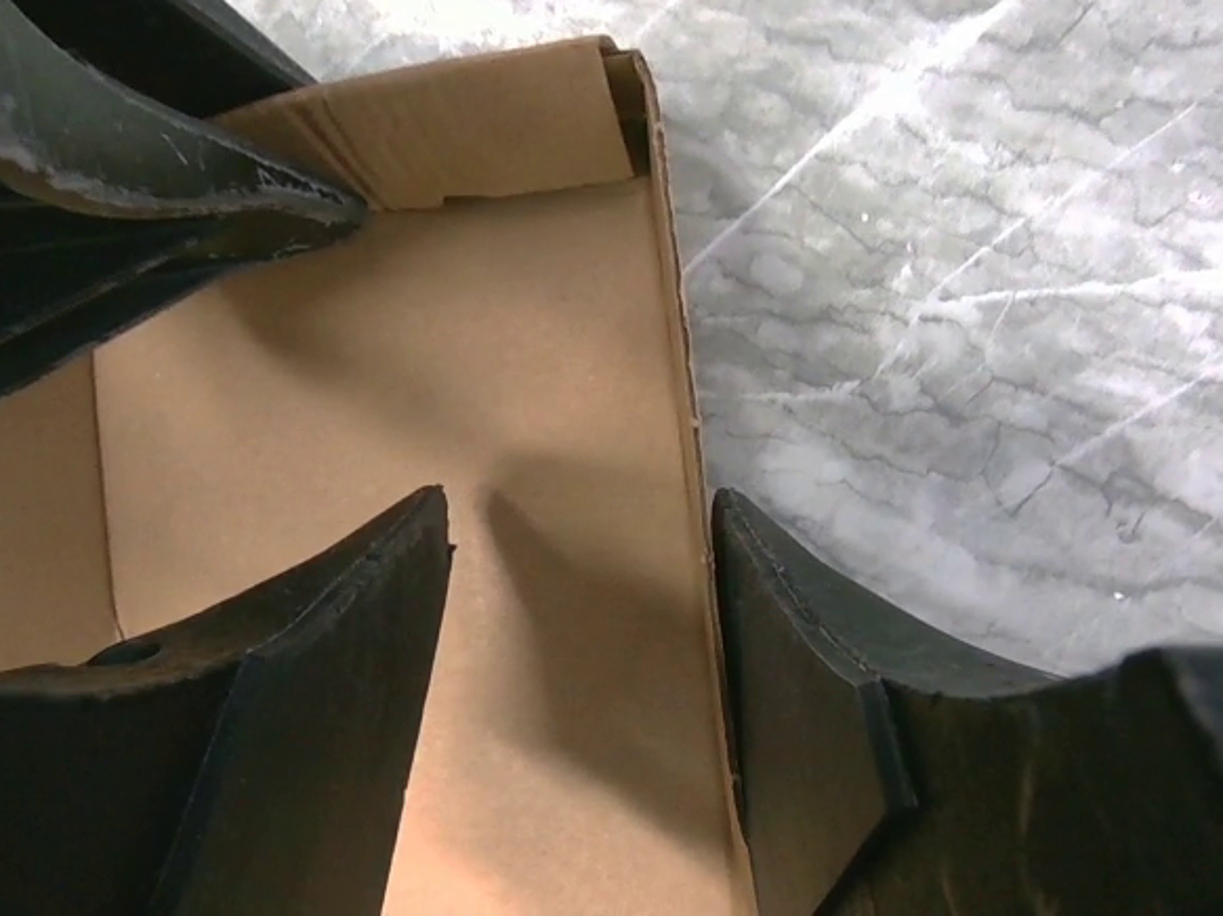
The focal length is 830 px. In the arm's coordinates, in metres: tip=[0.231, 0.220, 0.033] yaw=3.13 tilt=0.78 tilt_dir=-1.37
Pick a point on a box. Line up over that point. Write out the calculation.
Box: pixel (486, 347)
Going straight down, the gripper lands at: (594, 494)
Gap right in the image ~ -0.022 m
Gap up in the image ~ 0.029 m
Image right, in the arm's axes = (cos(yaw), sin(yaw)) = (cos(3.13), sin(3.13)) = (-1.000, 0.012)
Image up, in the arm's axes = (-sin(yaw), cos(yaw)) = (-0.012, -1.000)
Move = gap right * image right + gap up * image up = -0.022 * (-1.000, 0.012) + 0.029 * (-0.012, -1.000) = (0.022, -0.029) m
New position = tip + move = (0.231, 0.220) + (0.022, -0.029) = (0.253, 0.191) m
Distance to move = sqrt(0.022**2 + (-0.029)**2) = 0.036 m
Lined up before moving (within 0.02 m)? 0.036 >= 0.02, so no
